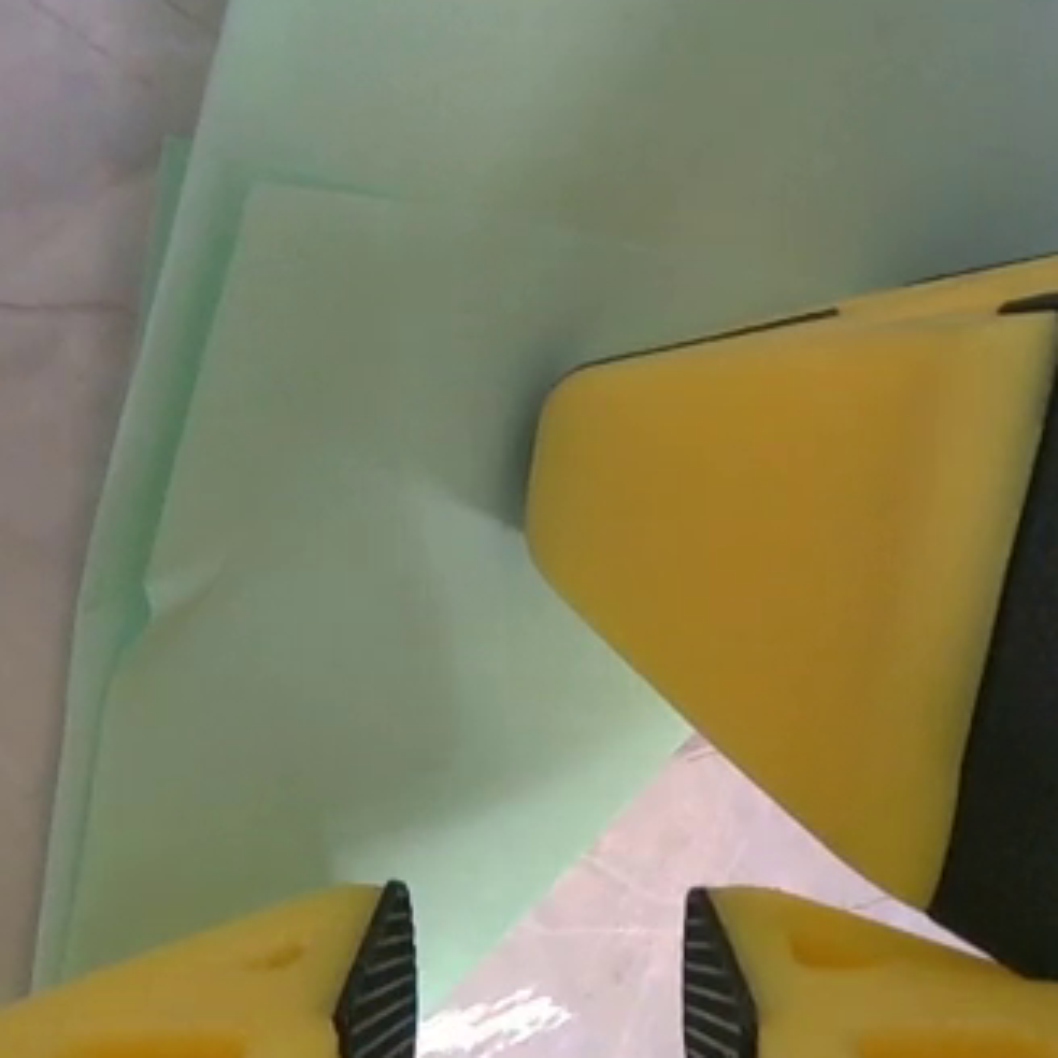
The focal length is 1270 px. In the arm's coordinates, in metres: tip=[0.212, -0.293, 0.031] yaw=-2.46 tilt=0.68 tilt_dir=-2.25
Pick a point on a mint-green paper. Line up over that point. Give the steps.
Mint-green paper: at (708, 8)
Where the gripper would land: (430, 854)
Gap right in the picture ≈ 0.027 m
Gap up in the picture ≈ 0.066 m
Picture right, in the arm's axes = (cos(yaw), sin(yaw)) = (cos(-2.46), sin(-2.46)) = (-0.777, -0.630)
Picture up, in the arm's axes = (-sin(yaw), cos(yaw)) = (0.630, -0.777)
Move = gap right × picture right + gap up × picture up = 0.027 × (-0.777, -0.630) + 0.066 × (0.630, -0.777) = (0.021, -0.068) m
Target = tip + move = (0.212, -0.293) + (0.021, -0.068) = (0.233, -0.361) m
Distance to move = √(0.021² + (-0.068)²) = 0.071 m
Lined up before moving (within 0.02 m)? 0.071 ≥ 0.02, so no
